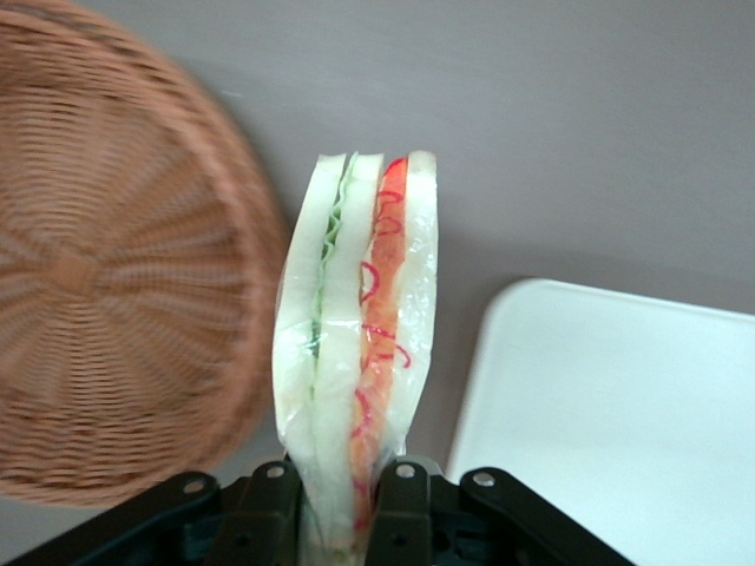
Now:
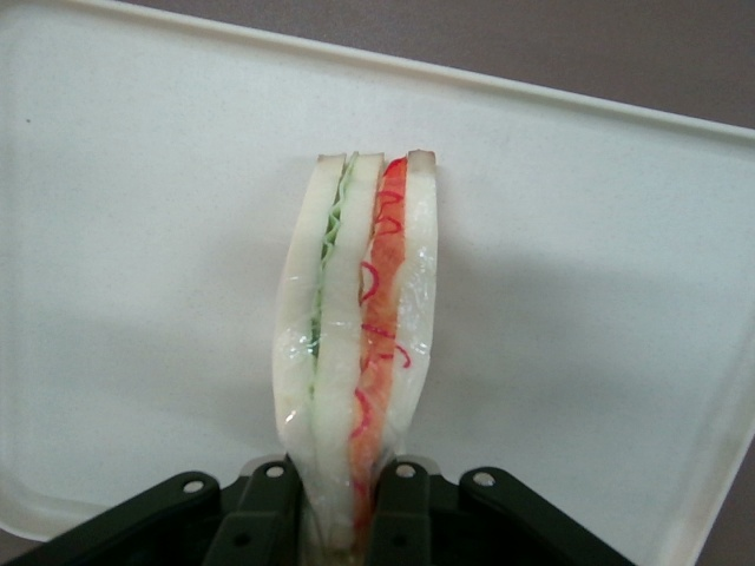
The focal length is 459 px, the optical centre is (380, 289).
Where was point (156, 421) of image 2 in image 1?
hidden
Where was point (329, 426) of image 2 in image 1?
moved
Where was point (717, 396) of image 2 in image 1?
out of view
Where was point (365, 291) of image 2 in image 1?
moved
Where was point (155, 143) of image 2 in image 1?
[596, 356]
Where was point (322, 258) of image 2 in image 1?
moved
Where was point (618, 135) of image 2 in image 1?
out of view
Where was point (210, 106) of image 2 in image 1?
[638, 335]
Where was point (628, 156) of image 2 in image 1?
out of view
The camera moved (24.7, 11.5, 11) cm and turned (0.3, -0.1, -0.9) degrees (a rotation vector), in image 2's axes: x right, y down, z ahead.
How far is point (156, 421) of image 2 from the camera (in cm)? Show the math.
In image 1: hidden, so can't triangulate
Depth by eye ≈ 23.7 cm
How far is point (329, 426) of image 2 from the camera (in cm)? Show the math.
In image 1: it moved, so can't triangulate
Depth by eye ≈ 11.9 cm
